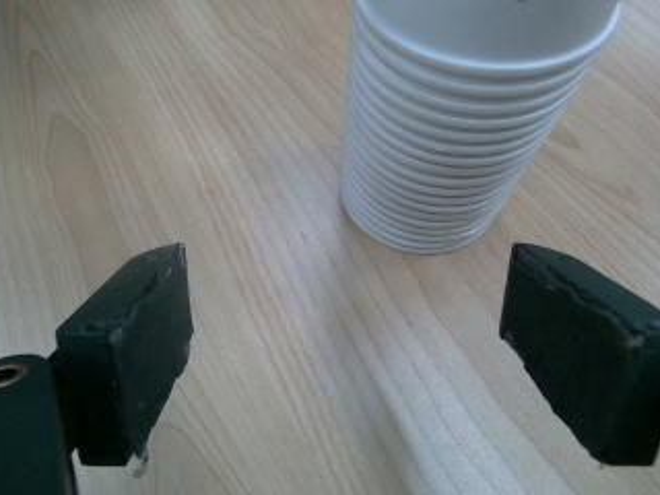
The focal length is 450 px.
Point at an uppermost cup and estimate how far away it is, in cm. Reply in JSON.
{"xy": [496, 38], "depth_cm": 10.4}
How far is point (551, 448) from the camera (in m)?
0.154
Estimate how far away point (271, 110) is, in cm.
23.4
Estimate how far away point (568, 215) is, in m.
0.200
